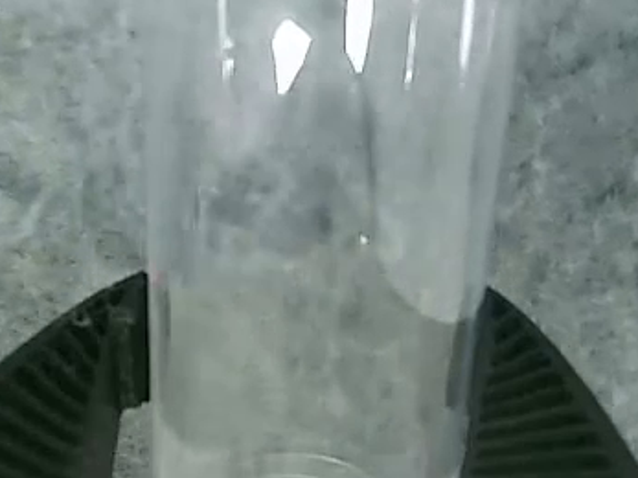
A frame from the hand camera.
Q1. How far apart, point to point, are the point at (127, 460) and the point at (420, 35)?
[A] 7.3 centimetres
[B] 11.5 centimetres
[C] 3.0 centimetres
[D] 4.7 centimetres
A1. [B] 11.5 centimetres

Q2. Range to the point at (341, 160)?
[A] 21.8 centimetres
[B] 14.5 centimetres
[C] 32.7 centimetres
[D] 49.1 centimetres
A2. [B] 14.5 centimetres

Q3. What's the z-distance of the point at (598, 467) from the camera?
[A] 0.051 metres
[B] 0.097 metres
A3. [B] 0.097 metres

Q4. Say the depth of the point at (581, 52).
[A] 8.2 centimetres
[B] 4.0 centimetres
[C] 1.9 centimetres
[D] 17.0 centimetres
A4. [D] 17.0 centimetres

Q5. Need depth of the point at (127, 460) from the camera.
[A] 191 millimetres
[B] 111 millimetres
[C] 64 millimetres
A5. [A] 191 millimetres

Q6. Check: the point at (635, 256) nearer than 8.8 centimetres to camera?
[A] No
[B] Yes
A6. [A] No

